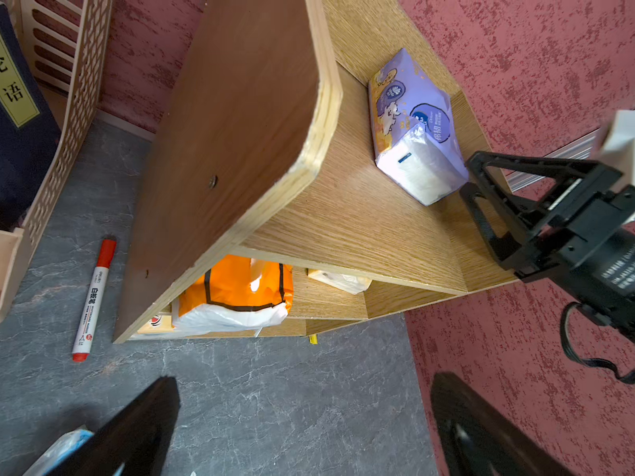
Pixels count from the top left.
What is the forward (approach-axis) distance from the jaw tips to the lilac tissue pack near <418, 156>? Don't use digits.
Twenty-one centimetres.
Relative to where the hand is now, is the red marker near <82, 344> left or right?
Left.
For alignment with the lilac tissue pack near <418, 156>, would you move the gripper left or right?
Right.
